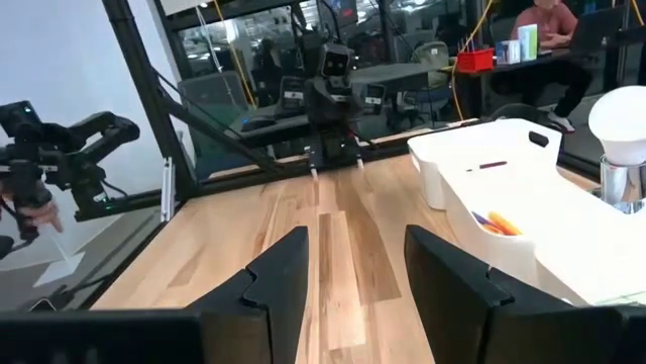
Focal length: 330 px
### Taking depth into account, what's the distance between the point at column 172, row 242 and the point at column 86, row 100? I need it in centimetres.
~211.3 cm

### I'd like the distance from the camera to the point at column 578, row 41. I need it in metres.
~2.181 m

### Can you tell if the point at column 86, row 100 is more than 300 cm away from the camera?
no

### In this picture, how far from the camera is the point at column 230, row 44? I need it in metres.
~3.339 m

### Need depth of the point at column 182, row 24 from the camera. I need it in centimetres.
~332.6 cm

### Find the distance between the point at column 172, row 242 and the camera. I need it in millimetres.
~570 mm

